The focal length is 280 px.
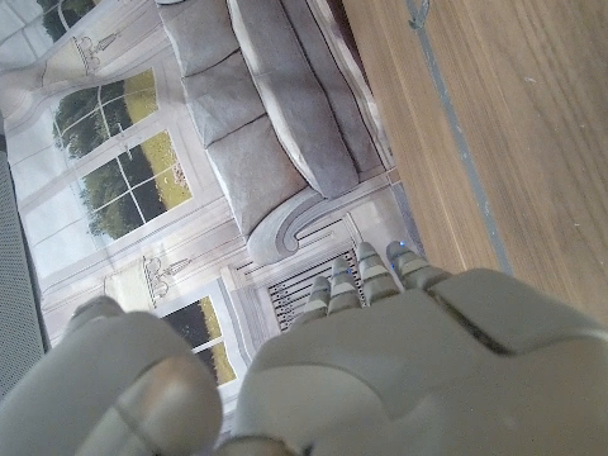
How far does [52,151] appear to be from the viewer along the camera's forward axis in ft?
2.164

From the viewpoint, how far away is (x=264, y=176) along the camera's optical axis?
575mm

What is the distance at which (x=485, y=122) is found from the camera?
0.803 feet

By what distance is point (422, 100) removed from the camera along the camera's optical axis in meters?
0.354

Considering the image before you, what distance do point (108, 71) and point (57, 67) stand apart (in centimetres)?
15.0

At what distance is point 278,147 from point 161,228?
0.988ft

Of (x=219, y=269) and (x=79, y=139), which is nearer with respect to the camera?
(x=219, y=269)

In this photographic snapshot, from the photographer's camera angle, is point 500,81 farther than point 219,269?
No

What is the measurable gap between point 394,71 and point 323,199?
0.231 metres

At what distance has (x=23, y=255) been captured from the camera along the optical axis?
47.09 inches

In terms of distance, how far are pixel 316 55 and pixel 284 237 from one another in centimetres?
36.1

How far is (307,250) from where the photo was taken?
0.561 meters

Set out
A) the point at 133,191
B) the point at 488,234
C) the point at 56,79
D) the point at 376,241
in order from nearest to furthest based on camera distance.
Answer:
the point at 488,234
the point at 376,241
the point at 133,191
the point at 56,79

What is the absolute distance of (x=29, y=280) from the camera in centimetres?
117.1

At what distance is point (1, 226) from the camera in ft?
3.885

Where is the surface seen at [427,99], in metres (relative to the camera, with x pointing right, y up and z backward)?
(0.145, 0.138, -0.340)

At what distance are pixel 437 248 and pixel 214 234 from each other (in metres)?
0.423

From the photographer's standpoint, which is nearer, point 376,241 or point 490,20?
point 490,20

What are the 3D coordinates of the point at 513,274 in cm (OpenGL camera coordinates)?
(19.4, -4.0, -26.6)

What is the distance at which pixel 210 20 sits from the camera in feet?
2.201

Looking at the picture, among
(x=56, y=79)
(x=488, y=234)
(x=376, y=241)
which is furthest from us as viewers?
(x=56, y=79)

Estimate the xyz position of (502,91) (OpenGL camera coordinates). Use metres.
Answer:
(0.146, 0.092, -0.215)

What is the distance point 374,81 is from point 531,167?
38.9 centimetres
